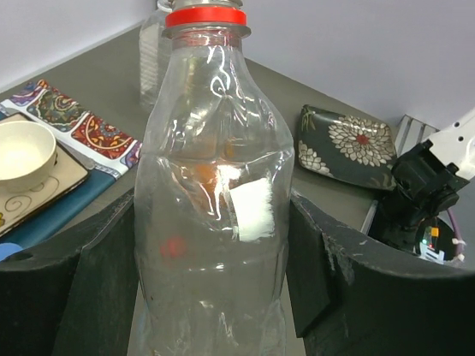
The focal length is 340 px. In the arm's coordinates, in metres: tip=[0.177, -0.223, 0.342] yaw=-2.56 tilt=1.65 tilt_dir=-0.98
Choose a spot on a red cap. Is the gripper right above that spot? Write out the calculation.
Red cap: pixel (198, 14)
Where the gripper would land: (212, 194)
Error right in the image ~ -0.013 m
Error up in the image ~ 0.016 m
Image right, in the arm's axes = (cos(yaw), sin(yaw)) = (cos(-2.56), sin(-2.56)) = (-0.836, -0.549)
Image up, in the arm's axes = (-sin(yaw), cos(yaw)) = (0.549, -0.836)
Move = error right * image right + error up * image up = -0.013 * (-0.836, -0.549) + 0.016 * (0.549, -0.836) = (0.020, -0.006) m
New position = tip + move = (0.177, -0.223) + (0.020, -0.006) = (0.197, -0.229) m
Length of the move = sqrt(0.020**2 + (-0.006)**2) = 0.021 m
Lined up (within 0.02 m)? 0.021 >= 0.02, so no
